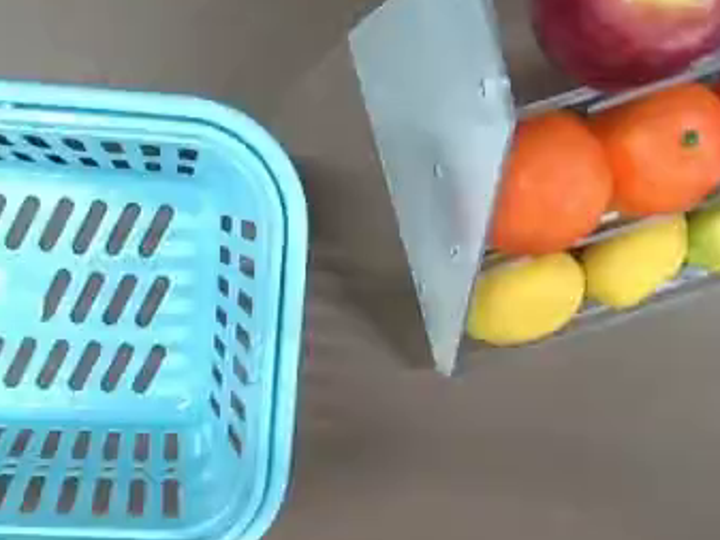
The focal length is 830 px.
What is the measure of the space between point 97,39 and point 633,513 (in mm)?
519

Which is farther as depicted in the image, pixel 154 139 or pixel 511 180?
pixel 511 180

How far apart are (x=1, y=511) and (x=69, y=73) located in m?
0.282

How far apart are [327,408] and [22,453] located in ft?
0.704

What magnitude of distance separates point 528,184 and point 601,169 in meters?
0.040

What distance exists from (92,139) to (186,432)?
0.226 meters

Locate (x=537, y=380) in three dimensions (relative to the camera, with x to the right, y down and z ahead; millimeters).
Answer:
(128, 83, 622)

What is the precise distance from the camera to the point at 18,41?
523 millimetres

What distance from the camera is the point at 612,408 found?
2.091 feet

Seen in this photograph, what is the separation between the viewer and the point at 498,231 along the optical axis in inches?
17.86

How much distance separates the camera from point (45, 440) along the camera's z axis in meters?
0.504

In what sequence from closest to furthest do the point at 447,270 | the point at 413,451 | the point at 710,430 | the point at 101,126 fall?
the point at 101,126
the point at 447,270
the point at 413,451
the point at 710,430

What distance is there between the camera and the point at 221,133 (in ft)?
1.258

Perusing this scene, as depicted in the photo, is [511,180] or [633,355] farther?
[633,355]

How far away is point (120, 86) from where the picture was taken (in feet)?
1.769

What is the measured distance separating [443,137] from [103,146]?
0.577 feet

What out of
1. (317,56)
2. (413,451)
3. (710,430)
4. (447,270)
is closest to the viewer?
(447,270)

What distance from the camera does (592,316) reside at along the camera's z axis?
2.052 feet

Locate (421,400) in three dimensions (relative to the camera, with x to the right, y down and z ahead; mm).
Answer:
(44, 95, 604)

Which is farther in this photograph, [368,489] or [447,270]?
[368,489]

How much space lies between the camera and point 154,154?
450 mm

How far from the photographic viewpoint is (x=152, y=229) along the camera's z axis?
55.1cm

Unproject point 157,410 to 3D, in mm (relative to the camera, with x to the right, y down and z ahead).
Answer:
(-141, 97, 558)
